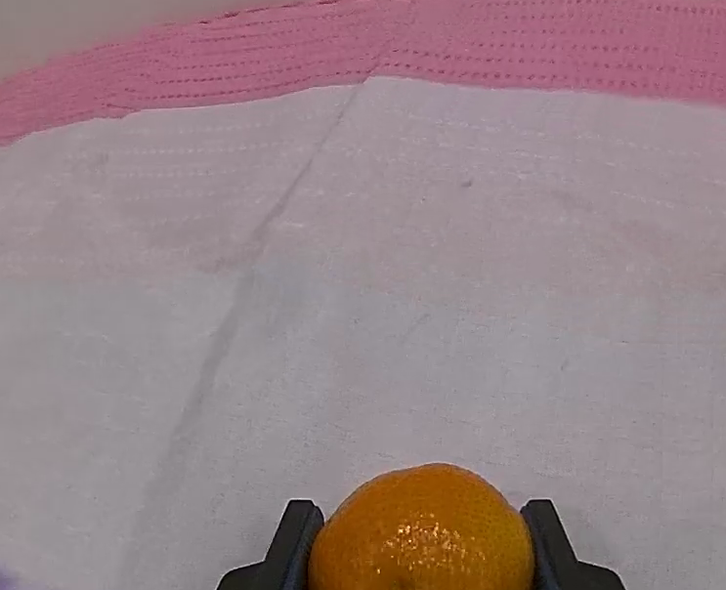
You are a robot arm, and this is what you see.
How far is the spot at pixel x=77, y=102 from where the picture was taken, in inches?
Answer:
14.2
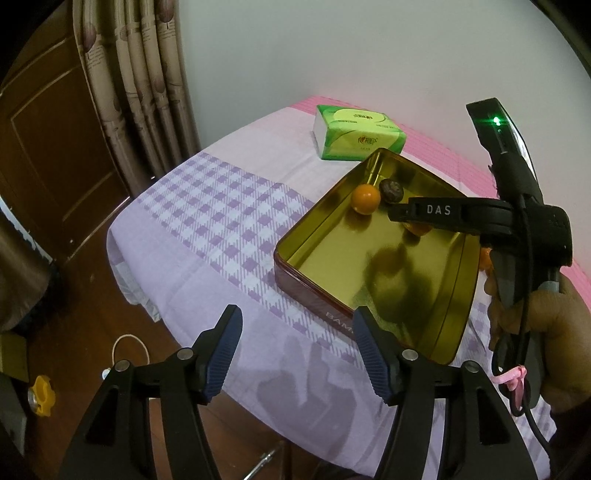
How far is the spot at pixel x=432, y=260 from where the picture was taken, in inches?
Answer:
9.6
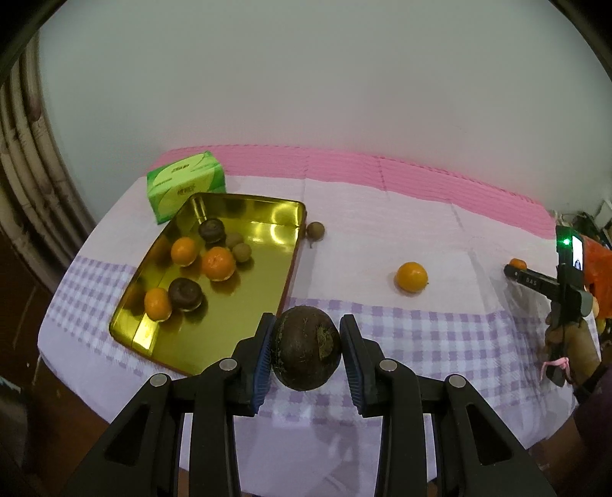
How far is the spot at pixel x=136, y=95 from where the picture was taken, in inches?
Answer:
15.8
